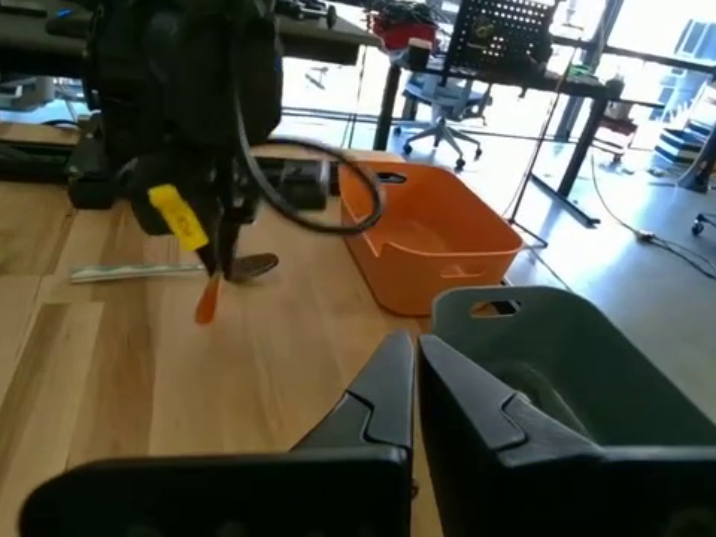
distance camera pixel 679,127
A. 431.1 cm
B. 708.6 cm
A

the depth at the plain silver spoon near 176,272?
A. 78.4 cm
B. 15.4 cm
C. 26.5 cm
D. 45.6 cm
D

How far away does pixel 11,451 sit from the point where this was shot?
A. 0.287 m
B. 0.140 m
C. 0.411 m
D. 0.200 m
A

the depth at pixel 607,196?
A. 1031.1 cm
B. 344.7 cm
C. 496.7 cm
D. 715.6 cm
B

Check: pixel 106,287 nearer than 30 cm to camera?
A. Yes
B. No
B

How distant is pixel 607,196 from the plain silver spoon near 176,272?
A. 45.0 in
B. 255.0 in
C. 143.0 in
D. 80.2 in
C

